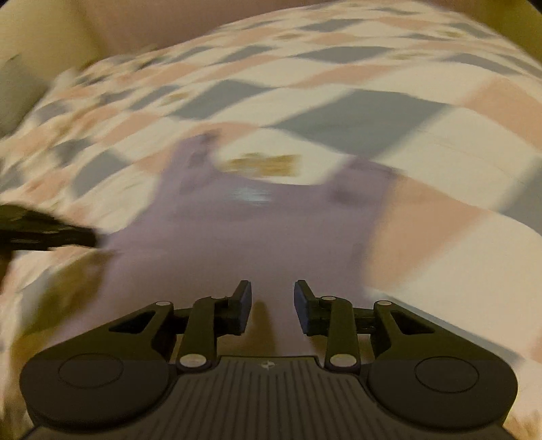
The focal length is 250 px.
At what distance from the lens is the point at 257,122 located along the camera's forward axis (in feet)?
1.02

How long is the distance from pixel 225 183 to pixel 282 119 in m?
0.11

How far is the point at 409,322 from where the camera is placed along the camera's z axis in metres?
0.08

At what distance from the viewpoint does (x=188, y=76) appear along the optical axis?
544 millimetres

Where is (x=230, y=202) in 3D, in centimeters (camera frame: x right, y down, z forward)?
(-4.1, -2.9, 25.8)

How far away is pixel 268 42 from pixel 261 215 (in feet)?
1.90

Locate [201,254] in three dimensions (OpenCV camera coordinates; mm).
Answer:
(-66, 22, 235)

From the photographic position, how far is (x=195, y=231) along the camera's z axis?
0.25 m

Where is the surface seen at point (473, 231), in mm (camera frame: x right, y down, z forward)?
(179, 1, 168)

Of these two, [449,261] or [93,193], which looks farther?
[93,193]

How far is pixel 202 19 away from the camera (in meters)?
1.14

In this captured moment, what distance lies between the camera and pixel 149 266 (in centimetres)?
24.5

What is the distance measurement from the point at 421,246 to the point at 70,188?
60.3 cm

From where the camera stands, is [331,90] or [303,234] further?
[331,90]

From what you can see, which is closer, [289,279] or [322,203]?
[289,279]

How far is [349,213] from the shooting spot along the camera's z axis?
0.713ft

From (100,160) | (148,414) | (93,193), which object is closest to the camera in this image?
(148,414)

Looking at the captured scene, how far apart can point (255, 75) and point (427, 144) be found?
34.2 centimetres

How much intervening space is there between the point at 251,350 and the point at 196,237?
0.13 meters

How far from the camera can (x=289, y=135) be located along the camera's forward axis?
0.28m

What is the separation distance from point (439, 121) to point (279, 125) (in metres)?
0.20

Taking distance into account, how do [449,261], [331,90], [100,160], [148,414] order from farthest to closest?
[100,160]
[331,90]
[449,261]
[148,414]

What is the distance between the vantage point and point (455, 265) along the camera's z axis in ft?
0.53
